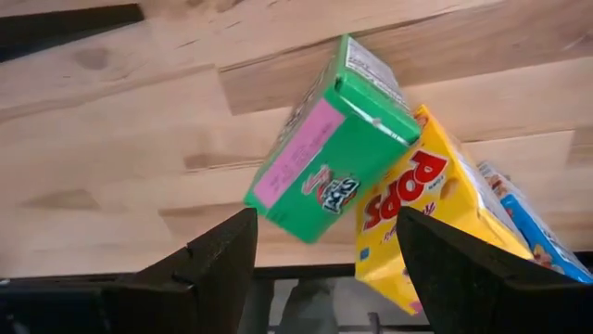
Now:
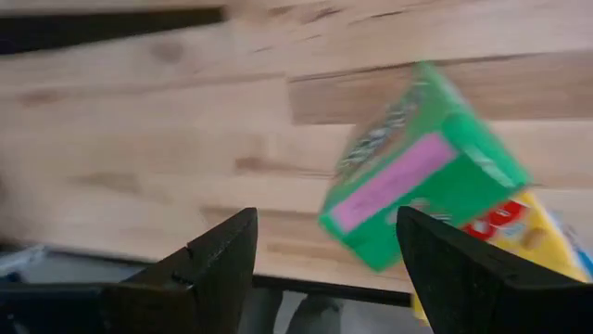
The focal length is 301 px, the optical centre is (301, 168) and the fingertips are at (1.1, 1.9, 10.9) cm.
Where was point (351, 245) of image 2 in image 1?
[277, 221]
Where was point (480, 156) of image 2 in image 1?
[366, 116]
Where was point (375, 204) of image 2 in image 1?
[287, 178]
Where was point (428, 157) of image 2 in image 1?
[323, 125]
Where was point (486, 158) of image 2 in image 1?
[370, 117]
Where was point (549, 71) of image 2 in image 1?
[460, 29]
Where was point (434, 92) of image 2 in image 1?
[335, 62]
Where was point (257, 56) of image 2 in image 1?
[182, 50]
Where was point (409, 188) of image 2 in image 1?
[311, 157]
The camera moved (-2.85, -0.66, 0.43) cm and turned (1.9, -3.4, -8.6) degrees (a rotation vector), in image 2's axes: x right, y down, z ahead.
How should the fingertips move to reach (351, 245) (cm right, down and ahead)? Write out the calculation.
Same point in image 1: (277, 221)
Lens distortion: small
Without the rotation = (277, 221) rotated by (-1.9, 3.4, 8.6) degrees = (286, 228)
Disparity in x = 286 - 351 = -65 px
Pixels from centre = 286 - 301 = -15 px
Depth = (focal length × move right - pixels from centre × move ahead) / disparity = (301 × (-2.85) - (-15) × 0.43) / (-65) = (-857.85 - (-6.45)) / (-65) = -851.4 / (-65) = 13.1 cm
Right of the camera = (x - centre x) × depth / focal length = (351 - 301) × 13.1 / 301 = 2.2 cm
Down from the camera = (y - centre y) × depth / focal length = (245 - 168) × 13.1 / 301 = 3.4 cm
Offset = (right, down, depth) - fingertips = (2.2, 3.4, 13.1) - (1.1, 1.9, 10.9) = (1.1, 1.5, 2.2) cm
Would the fingertips close on that exact spot? no
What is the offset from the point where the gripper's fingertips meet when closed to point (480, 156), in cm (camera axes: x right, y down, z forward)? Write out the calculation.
Same point in image 1: (366, 116)
Lens distortion: small
Without the rotation = (366, 116) rotated by (-1.9, 3.4, 8.6) degrees = (391, 137)
Disparity in x = 391 - 480 = -89 px
Pixels from centre = 391 - 301 = 90 px
Depth = (focal length × move right - pixels from centre × move ahead) / disparity = (301 × (-2.85) - 90 × 0.43) / (-89) = (-857.85 - 38.7) / (-89) = -896.55 / (-89) = 10.1 cm
Right of the camera = (x - centre x) × depth / focal length = (480 - 301) × 10.1 / 301 = 6.0 cm
Down from the camera = (y - centre y) × depth / focal length = (156 - 168) × 10.1 / 301 = -0.4 cm
Offset = (right, down, depth) - fingertips = (6.0, -0.4, 10.1) - (1.1, 1.9, 10.9) = (4.9, -2.3, -0.8) cm
Would the fingertips close on that exact spot? no
